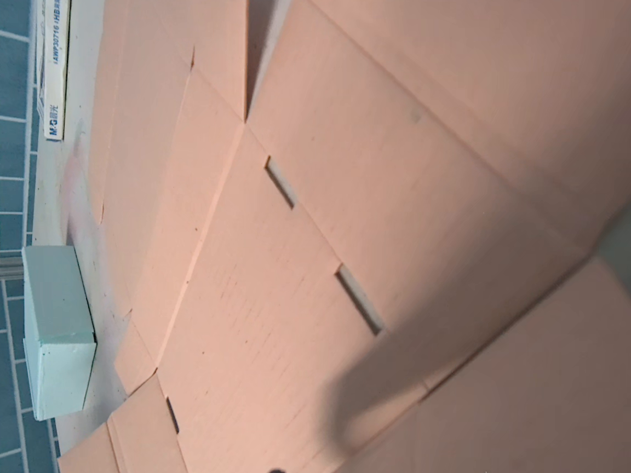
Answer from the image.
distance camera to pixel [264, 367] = 5.0 inches
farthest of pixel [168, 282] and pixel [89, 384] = pixel [89, 384]
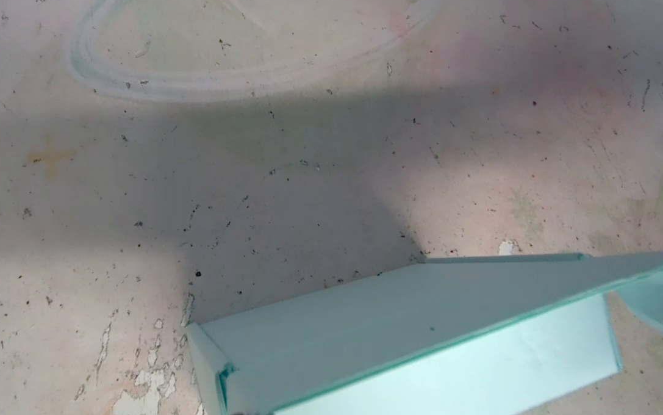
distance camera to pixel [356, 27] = 11.1 inches
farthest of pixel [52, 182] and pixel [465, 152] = pixel [465, 152]
